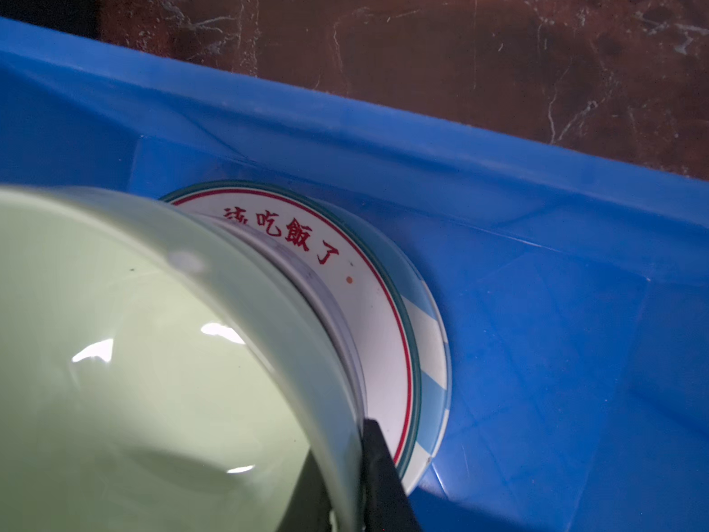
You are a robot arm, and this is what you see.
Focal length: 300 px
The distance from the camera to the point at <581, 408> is 18.2 cm.
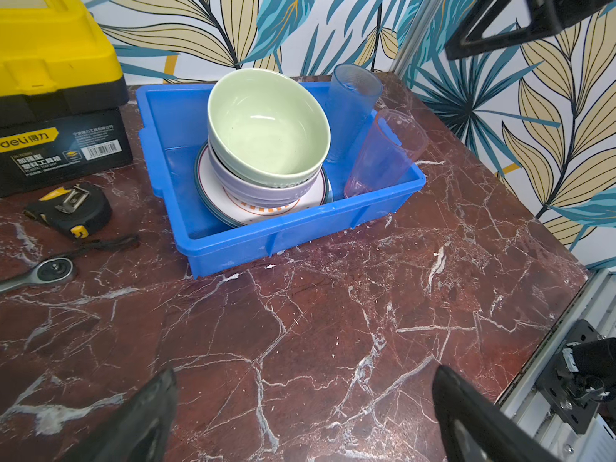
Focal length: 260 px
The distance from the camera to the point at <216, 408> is 27.0 cm.
